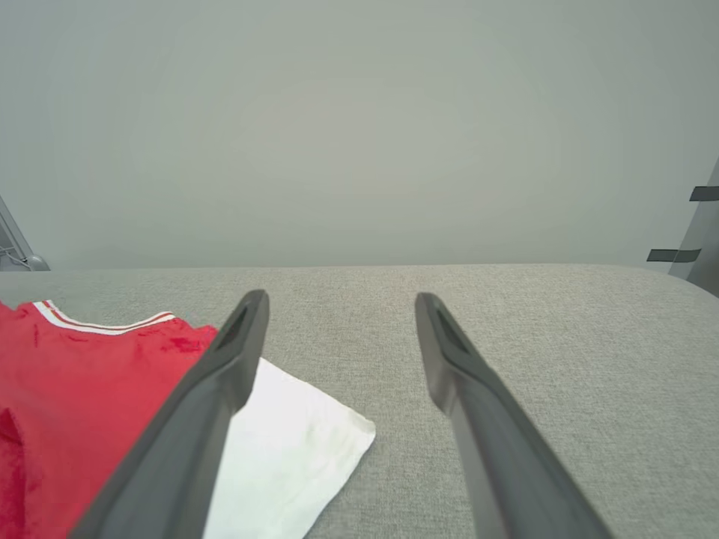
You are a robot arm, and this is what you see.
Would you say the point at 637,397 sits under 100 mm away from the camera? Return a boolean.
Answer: false
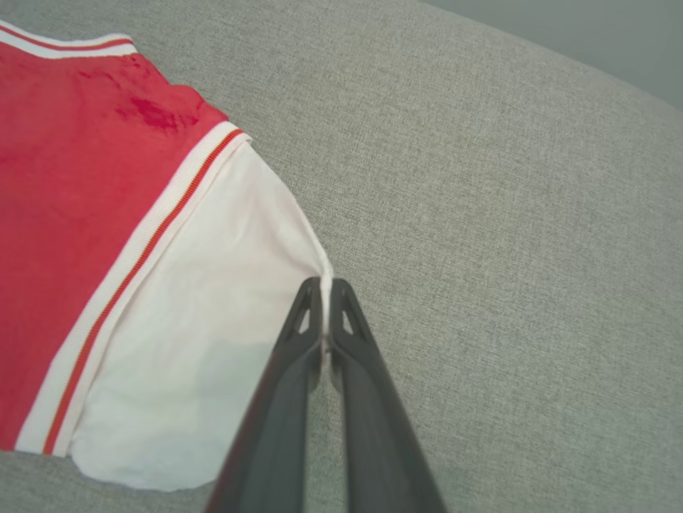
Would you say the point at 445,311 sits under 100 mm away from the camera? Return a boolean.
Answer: false
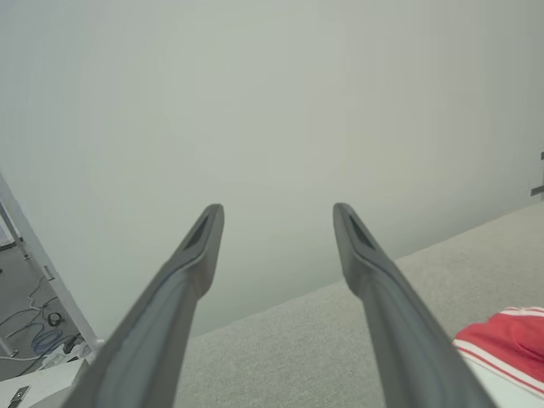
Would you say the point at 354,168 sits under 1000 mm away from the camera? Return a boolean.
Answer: true
